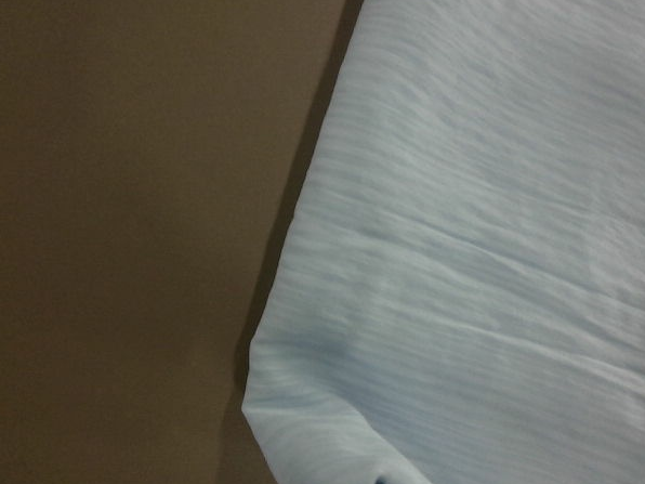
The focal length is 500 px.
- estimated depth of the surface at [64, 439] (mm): 159
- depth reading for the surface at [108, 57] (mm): 164
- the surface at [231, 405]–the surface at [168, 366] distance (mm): 25
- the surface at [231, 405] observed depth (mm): 169
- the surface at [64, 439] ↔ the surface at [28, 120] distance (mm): 101
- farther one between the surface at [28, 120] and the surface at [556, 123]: surface at [556, 123]
